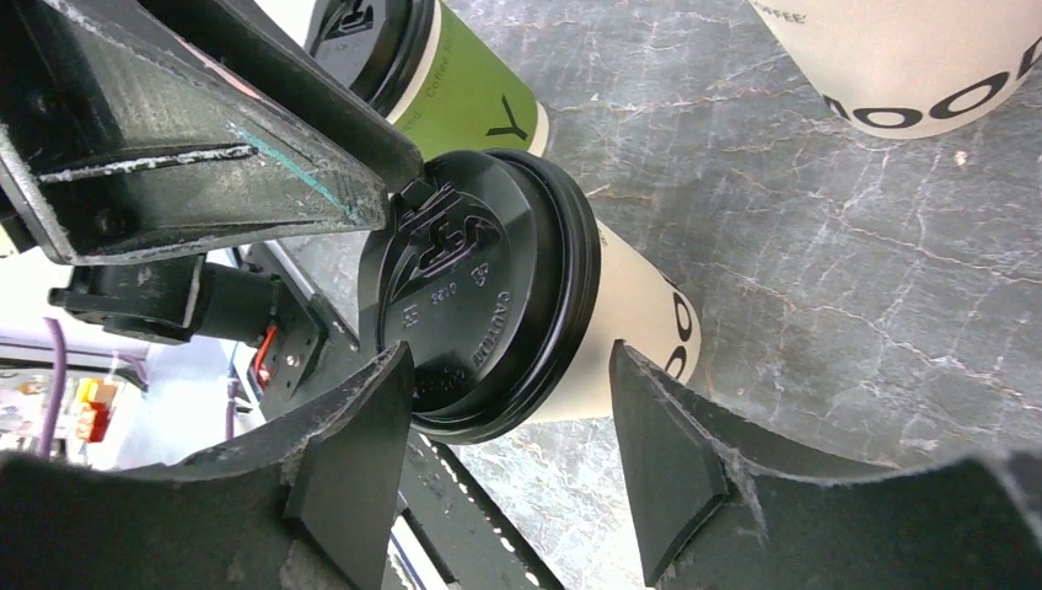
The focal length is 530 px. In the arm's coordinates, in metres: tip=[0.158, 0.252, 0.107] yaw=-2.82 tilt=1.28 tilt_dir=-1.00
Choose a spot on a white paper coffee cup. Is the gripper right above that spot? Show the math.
White paper coffee cup: pixel (627, 320)
Going straight down, the gripper lands at: (512, 356)
Gap right in the picture ~ 0.024 m
Gap up in the picture ~ 0.011 m
Picture right, in the arm's axes = (cos(yaw), sin(yaw)) = (cos(-2.82), sin(-2.82)) = (-0.949, -0.316)
Picture up, in the arm's axes = (-sin(yaw), cos(yaw)) = (0.316, -0.949)
Move = gap right * picture right + gap up * picture up = 0.024 * (-0.949, -0.316) + 0.011 * (0.316, -0.949) = (-0.019, -0.018) m
Goal = tip + move = (0.158, 0.252) + (-0.019, -0.018) = (0.139, 0.234) m
Length of the move = sqrt((-0.019)**2 + (-0.018)**2) = 0.026 m
Lined up (within 0.02 m)? 0.026 >= 0.02, so no
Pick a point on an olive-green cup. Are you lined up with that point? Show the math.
Olive-green cup: pixel (473, 98)
Going straight down, the gripper lands at: (512, 356)
Gap right in the picture ~ -0.061 m
Gap up in the picture ~ 0.140 m
Picture right, in the arm's axes = (cos(yaw), sin(yaw)) = (cos(-2.82), sin(-2.82)) = (-0.949, -0.316)
Picture up, in the arm's axes = (-sin(yaw), cos(yaw)) = (0.316, -0.949)
Move = gap right * picture right + gap up * picture up = -0.061 * (-0.949, -0.316) + 0.140 * (0.316, -0.949) = (0.102, -0.114) m
Goal = tip + move = (0.158, 0.252) + (0.102, -0.114) = (0.260, 0.138) m
Length of the move = sqrt(0.102**2 + (-0.114)**2) = 0.153 m
Lined up (within 0.02 m)? 0.153 >= 0.02, so no
